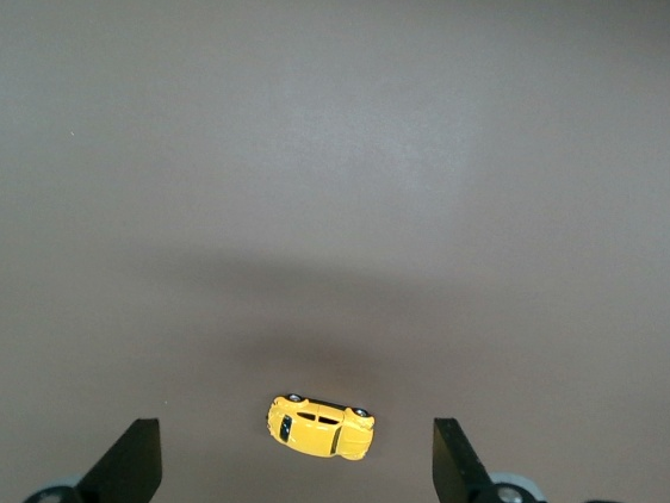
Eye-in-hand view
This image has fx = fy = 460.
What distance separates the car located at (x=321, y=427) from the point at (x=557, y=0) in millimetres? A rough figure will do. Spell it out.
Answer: Four hundred fifty millimetres
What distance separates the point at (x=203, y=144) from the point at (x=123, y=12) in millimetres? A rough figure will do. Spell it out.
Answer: One hundred forty-three millimetres
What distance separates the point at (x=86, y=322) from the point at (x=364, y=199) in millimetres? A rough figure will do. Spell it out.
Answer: Three hundred seven millimetres
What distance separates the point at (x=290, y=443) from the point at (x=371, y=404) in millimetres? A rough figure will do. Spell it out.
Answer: Eighty-nine millimetres
